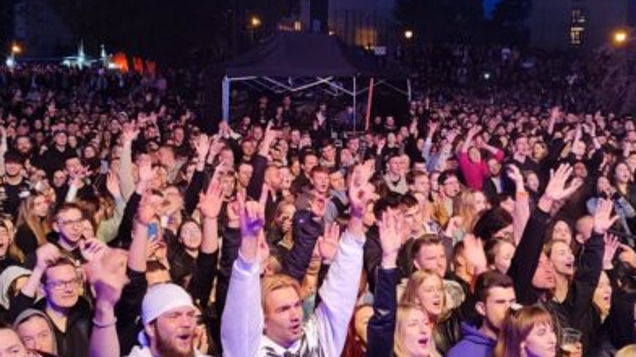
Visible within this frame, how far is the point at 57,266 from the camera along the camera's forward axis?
4.68 metres

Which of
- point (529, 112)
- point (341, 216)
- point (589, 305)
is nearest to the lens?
point (589, 305)

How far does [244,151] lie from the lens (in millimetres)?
13051

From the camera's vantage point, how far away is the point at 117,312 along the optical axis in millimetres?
4531

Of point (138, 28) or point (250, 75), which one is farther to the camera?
point (138, 28)

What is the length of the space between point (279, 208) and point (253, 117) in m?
14.7

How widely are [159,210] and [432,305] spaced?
11.0 ft

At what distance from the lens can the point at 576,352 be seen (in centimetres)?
492

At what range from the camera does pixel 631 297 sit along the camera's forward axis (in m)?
4.52

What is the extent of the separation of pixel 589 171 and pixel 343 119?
10810 mm

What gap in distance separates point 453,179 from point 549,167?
10.1 ft

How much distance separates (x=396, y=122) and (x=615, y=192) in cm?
1178

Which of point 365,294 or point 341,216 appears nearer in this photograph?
point 365,294

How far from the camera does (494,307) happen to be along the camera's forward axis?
4485 millimetres

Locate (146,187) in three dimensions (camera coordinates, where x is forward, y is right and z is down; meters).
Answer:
(6.49, -1.20, 0.06)

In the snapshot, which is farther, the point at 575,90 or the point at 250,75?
the point at 575,90

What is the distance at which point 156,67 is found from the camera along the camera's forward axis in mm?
39572

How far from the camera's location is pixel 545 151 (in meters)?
13.4

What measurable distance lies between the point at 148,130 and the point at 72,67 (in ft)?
86.6

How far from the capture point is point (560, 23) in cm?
7488

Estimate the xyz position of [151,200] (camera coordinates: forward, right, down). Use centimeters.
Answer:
(545, -98, 13)

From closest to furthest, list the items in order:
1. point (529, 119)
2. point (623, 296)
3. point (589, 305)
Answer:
point (623, 296), point (589, 305), point (529, 119)

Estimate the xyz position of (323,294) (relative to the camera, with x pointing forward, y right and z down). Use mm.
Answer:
(3964, 25, 501)
